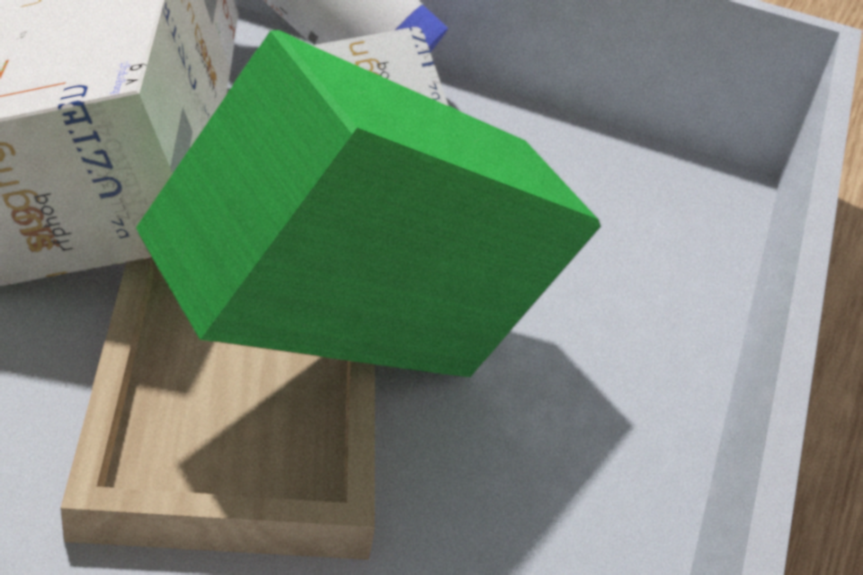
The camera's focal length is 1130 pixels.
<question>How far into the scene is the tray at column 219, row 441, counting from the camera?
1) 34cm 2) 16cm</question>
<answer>1</answer>
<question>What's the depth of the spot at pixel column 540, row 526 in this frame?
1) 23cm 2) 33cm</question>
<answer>2</answer>
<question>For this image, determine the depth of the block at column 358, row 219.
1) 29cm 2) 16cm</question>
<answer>1</answer>
